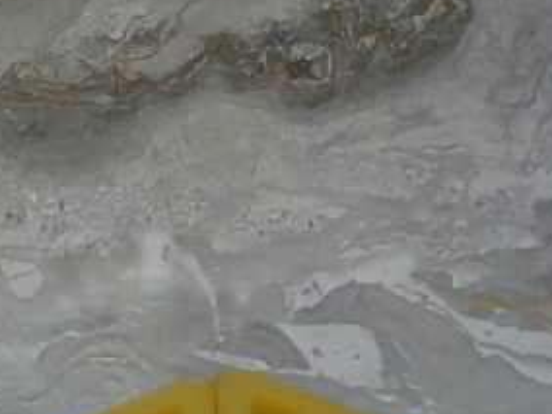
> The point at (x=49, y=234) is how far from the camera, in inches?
The depth is 10.2 inches.
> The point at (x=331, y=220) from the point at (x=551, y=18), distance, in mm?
112 millimetres
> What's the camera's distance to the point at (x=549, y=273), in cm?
27.0 centimetres, roughly.
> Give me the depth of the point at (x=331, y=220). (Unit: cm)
26.7 centimetres or so.
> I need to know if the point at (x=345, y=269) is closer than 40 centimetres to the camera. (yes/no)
yes
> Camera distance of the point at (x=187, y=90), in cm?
27.0 centimetres, roughly.
